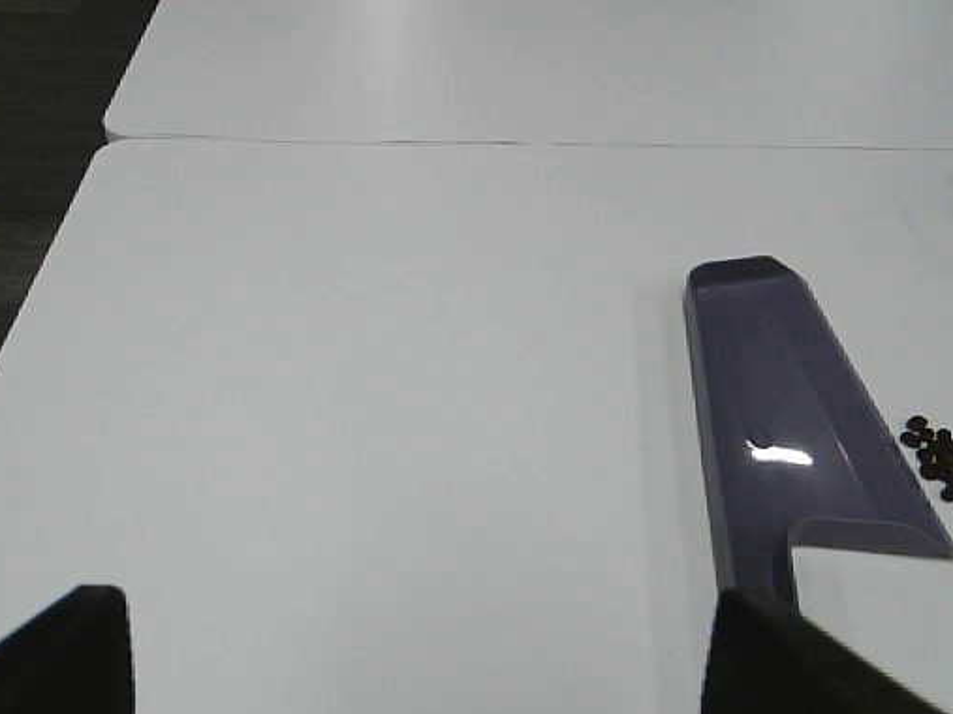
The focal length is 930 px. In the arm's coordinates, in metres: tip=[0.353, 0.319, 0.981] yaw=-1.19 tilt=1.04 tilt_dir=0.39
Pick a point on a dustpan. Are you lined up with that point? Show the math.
Dustpan: pixel (794, 425)
Going straight down, the gripper lands: below the picture
Error right in the picture ≈ 0.183 m
Error up in the picture ≈ 0.229 m
Picture right, in the arm's axes = (cos(yaw), sin(yaw)) = (cos(-1.19), sin(-1.19)) = (0.372, -0.928)
Picture up, in the arm's axes = (-sin(yaw), cos(yaw)) = (0.928, 0.372)
Move = error right * picture right + error up * picture up = 0.183 * (0.372, -0.928) + 0.229 * (0.928, 0.372) = (0.281, -0.085) m
Target = tip + move = (0.353, 0.319) + (0.281, -0.085) = (0.634, 0.234) m
Length of the move = sqrt(0.281^2 + (-0.085)^2) = 0.294 m
Lined up (within 0.02 m)? 0.294 >= 0.02, so no
